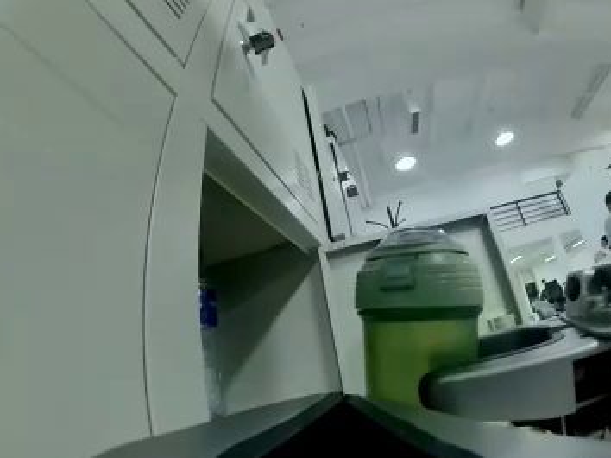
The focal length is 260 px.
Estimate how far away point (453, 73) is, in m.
1.352
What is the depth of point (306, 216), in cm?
33.1
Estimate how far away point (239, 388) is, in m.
0.366
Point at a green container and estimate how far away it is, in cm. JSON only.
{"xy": [420, 289], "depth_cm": 13.8}
